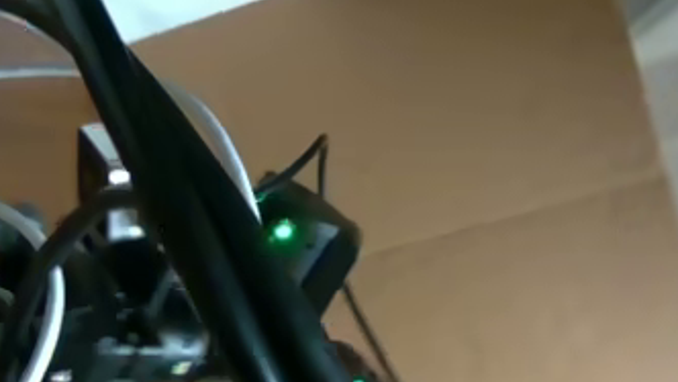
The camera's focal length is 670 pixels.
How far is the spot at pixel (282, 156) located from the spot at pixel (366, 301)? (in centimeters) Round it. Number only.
25

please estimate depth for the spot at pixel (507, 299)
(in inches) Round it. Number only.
38

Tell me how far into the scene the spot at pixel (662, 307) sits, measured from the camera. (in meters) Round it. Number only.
0.93

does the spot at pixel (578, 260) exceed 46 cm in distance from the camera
Yes.

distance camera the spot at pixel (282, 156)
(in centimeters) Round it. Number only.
101

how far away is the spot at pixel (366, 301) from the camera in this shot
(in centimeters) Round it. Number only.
99

